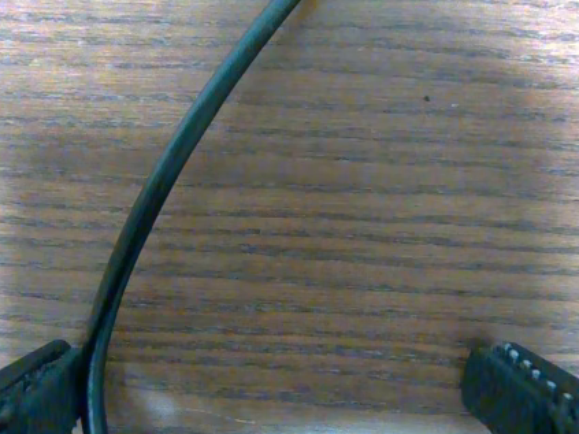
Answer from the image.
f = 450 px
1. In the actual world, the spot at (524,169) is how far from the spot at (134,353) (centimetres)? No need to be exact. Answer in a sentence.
The straight-line distance between the spot at (524,169) and the spot at (134,353) is 10 cm.
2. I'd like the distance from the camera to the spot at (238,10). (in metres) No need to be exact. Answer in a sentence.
From the lens, the spot at (238,10) is about 0.10 m away.
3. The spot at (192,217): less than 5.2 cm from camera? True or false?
False.
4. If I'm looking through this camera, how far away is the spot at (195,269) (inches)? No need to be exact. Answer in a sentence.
Measured from the camera, the spot at (195,269) is 4 in away.
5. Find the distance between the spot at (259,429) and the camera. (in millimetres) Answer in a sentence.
Relative to the camera, the spot at (259,429) sits at a depth of 99 mm.
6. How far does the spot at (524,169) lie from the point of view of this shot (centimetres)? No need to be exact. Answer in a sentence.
The spot at (524,169) sits 10 cm from the camera.
